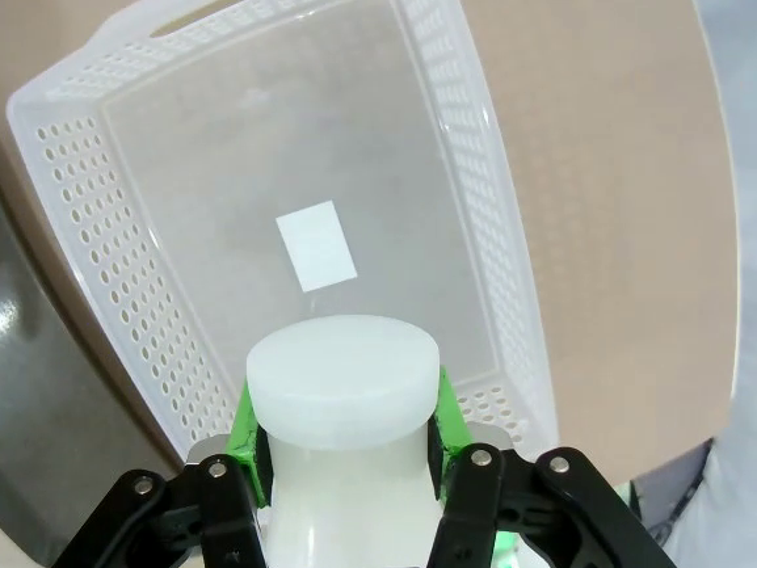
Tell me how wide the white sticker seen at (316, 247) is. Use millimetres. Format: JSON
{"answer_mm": 36}
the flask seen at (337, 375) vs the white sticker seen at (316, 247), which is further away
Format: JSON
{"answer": "white sticker"}
